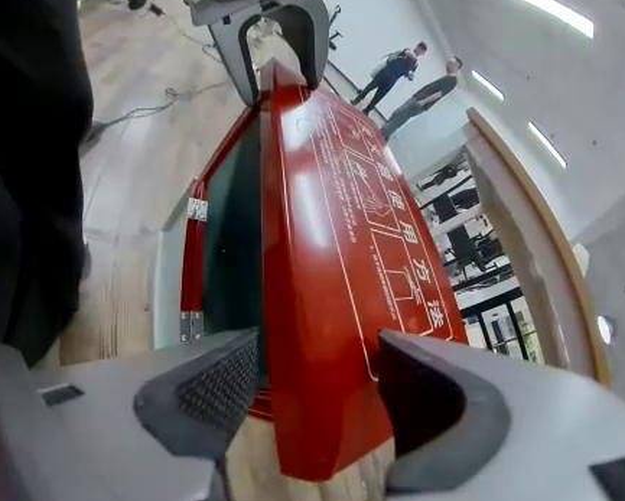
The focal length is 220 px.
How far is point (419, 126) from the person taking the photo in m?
5.028

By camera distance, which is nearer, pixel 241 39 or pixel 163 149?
pixel 241 39

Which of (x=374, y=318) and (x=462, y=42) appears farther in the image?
(x=462, y=42)

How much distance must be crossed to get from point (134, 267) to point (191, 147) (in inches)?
19.90

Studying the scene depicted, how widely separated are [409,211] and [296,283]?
0.167 meters

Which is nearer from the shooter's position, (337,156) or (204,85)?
(337,156)

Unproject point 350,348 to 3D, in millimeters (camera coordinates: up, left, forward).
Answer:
(-51, -19, 110)

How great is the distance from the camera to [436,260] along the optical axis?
21.3 centimetres

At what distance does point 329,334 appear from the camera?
10.8cm

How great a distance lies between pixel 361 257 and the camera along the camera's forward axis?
140mm

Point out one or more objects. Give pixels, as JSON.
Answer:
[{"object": "fire extinguisher box", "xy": [217, 228]}]

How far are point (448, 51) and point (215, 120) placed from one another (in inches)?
261.14

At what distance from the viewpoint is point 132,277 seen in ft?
1.484

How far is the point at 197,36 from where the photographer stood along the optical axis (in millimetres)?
1004

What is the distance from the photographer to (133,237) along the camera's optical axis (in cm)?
48.5

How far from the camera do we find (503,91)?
354.8 cm

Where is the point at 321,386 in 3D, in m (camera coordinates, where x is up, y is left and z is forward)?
(-0.066, -0.004, 0.098)

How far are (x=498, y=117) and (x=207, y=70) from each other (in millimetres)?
6559
